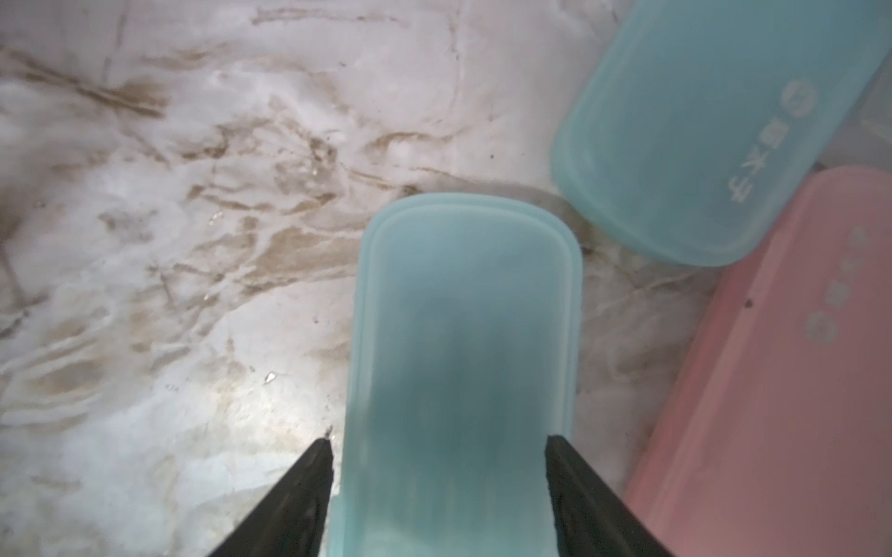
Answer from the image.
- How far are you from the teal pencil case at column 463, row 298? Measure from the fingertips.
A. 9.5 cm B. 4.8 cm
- B
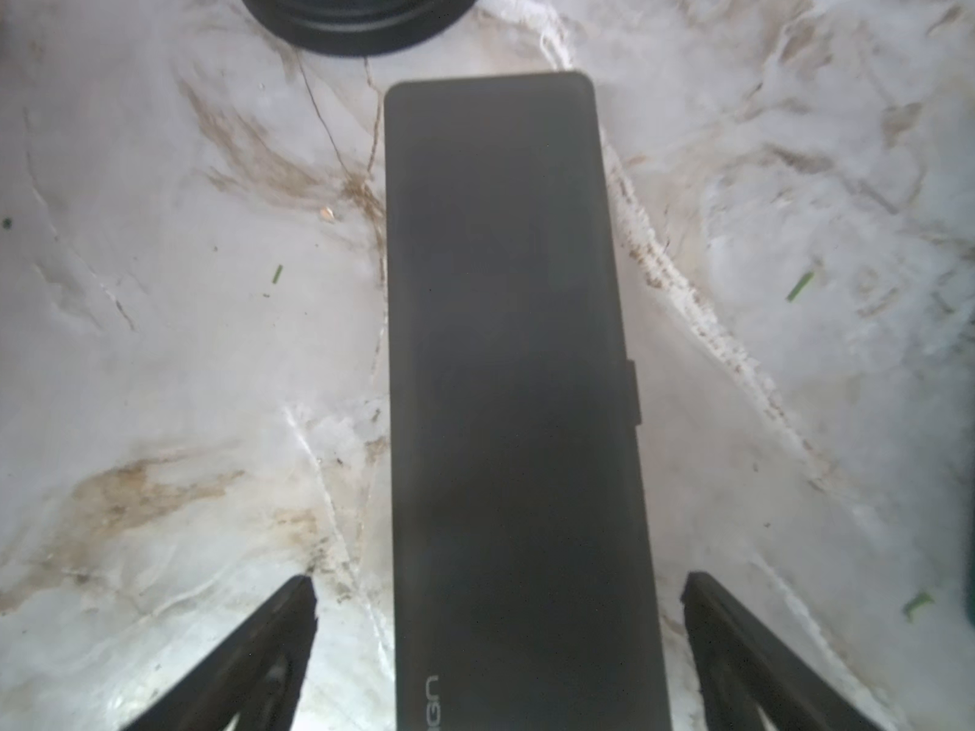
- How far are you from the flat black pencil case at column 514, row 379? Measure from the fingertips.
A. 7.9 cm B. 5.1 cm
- B
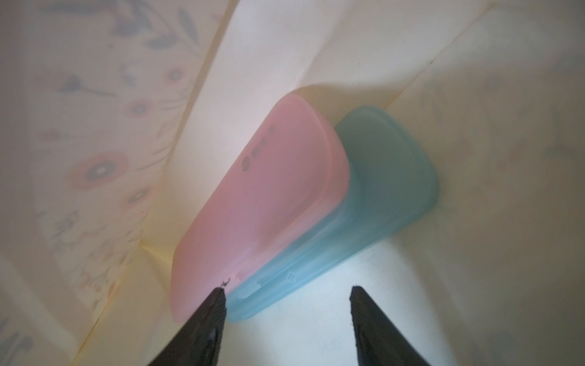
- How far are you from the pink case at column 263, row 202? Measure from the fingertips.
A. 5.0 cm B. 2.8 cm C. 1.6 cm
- A
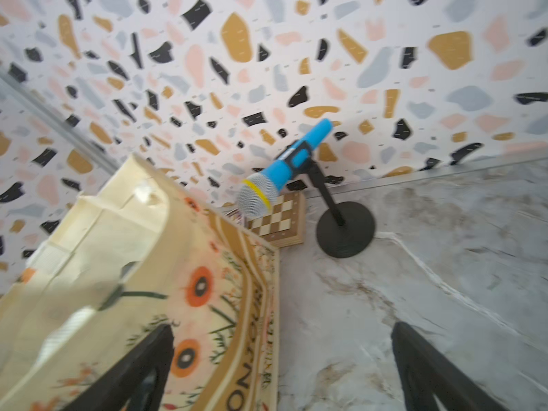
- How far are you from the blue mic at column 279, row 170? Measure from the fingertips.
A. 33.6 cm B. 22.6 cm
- B
